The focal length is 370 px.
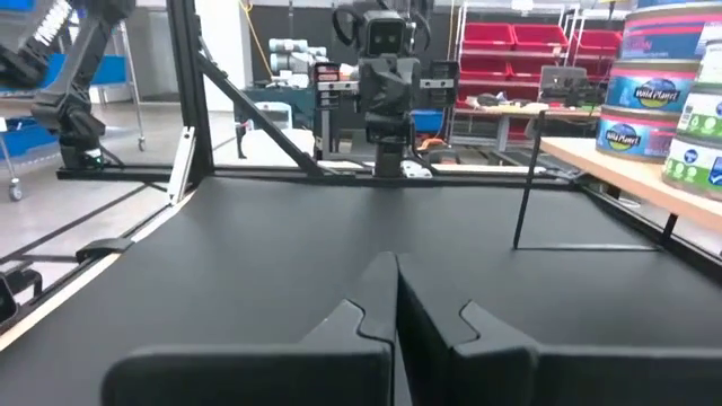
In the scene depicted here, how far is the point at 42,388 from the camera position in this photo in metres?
0.261

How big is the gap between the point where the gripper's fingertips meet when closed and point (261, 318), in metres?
0.265

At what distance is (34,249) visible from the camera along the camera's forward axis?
217.5 cm

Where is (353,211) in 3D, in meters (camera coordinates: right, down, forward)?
(-0.015, 0.008, 0.578)

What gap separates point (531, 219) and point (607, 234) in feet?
0.333

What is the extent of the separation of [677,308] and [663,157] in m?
0.164

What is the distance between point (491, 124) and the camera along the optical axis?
13.139 ft

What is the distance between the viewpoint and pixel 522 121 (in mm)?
3420

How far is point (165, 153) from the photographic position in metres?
3.906

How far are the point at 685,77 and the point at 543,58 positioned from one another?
406.3 cm

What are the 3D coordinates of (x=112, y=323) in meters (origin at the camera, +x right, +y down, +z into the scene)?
(-0.226, 0.105, 0.326)

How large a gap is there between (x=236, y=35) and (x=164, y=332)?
4282mm

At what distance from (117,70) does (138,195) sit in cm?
191.9

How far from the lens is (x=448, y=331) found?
0.063 meters

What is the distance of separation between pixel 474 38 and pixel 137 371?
4241 millimetres

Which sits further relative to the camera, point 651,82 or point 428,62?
point 428,62

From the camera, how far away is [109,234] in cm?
239.8

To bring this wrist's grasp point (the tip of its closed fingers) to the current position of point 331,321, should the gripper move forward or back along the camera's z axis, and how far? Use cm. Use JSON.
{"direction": "back", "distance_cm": 4.4}

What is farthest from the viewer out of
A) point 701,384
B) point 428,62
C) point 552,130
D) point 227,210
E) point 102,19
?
point 552,130

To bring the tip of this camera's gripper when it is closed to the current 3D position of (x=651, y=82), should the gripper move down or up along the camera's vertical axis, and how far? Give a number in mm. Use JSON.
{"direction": "up", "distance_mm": 122}

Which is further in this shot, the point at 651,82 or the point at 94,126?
the point at 94,126

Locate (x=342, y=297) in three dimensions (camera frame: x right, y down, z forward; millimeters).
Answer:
(-21, 92, 372)

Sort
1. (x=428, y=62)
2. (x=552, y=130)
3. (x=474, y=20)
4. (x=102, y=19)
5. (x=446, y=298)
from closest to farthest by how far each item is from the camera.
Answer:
(x=446, y=298) → (x=428, y=62) → (x=102, y=19) → (x=552, y=130) → (x=474, y=20)

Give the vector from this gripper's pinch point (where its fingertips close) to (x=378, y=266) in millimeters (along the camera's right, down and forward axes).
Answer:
(-7, -3, -14)

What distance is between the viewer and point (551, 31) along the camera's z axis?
3.702 metres

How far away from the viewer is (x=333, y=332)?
6.1 centimetres

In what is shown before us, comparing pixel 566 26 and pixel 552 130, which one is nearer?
pixel 552 130
